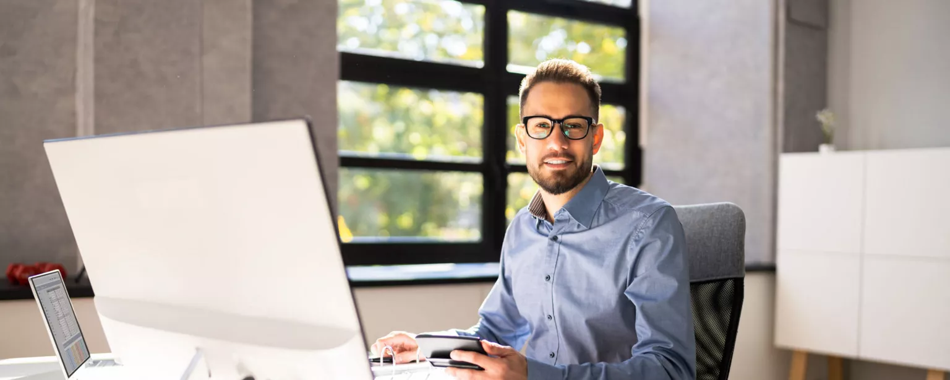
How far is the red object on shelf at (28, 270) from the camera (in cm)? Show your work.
Edge pixels: (6, 274), (66, 272)
Actual size ≈ 19.1 cm
Size in the image = √((66 - 6)² + (274 - 272)²) = 60 px
Focal length ≈ 750 px
Depth = focal length · actual size / size in the image = 750 · 19.1 / 60 = 238.8 cm
